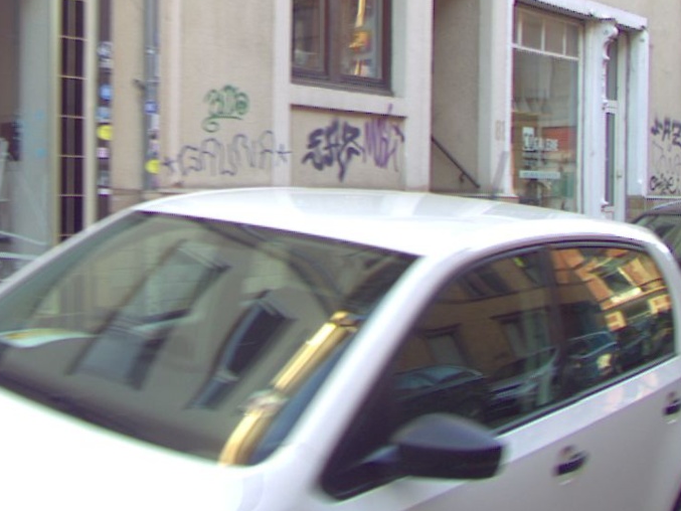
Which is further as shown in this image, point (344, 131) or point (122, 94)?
point (344, 131)

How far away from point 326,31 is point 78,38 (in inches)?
120

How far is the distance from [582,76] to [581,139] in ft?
2.42

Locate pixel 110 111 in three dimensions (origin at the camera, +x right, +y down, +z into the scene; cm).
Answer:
(-152, -92, 648)

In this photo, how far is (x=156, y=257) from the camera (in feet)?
9.61

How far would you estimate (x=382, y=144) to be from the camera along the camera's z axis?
9305 millimetres

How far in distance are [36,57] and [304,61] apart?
301 centimetres

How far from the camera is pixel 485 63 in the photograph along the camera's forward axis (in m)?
10.9

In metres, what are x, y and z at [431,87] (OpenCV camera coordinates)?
(0.93, -1.76, 11.27)

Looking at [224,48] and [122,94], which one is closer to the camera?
[122,94]

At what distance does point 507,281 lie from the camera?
3.21 meters

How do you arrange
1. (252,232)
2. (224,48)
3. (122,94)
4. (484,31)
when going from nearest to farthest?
(252,232)
(122,94)
(224,48)
(484,31)

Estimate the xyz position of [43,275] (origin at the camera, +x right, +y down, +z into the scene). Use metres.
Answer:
(-0.93, 0.07, 3.06)

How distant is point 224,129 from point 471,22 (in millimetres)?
4287

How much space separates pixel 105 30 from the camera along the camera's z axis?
638cm

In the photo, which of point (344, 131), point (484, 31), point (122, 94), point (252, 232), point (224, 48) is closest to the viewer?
point (252, 232)

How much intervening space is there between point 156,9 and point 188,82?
2.16 feet

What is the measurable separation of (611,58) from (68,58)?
8.47m

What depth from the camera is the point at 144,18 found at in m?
6.83

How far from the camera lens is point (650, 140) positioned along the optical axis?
14.0 metres

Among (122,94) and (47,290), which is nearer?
(47,290)

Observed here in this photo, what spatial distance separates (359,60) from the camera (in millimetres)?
9936

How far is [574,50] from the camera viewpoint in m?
12.7
